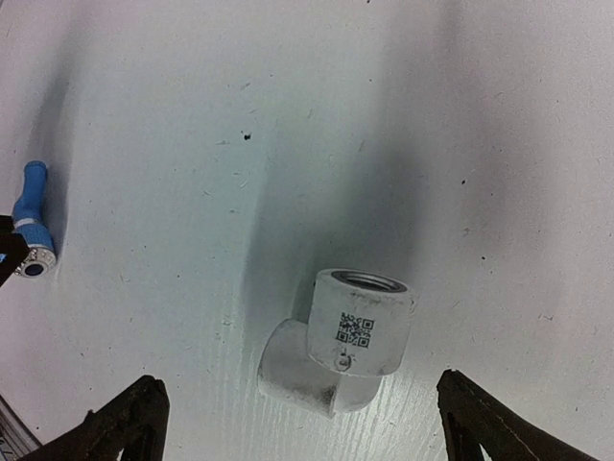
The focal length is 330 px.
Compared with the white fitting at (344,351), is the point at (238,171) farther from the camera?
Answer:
Yep
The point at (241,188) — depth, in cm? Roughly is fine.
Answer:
It's roughly 15 centimeters from the lens.
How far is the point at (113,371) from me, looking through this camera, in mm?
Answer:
Maybe 189 millimeters.
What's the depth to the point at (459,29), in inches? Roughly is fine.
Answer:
Close to 5 inches.
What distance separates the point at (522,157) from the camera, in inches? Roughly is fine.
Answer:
4 inches or so.
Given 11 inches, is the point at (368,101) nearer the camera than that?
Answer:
Yep
